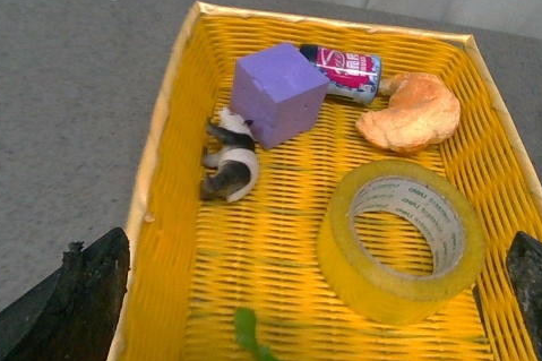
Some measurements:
Input: If you swept your gaze across the photo from one side edge to the other, which edge, left or right, should you start from to reach the tape as early as possible?
Output: right
Input: Swiping the tape toward the gripper: left or right, from the camera's view?
Output: left
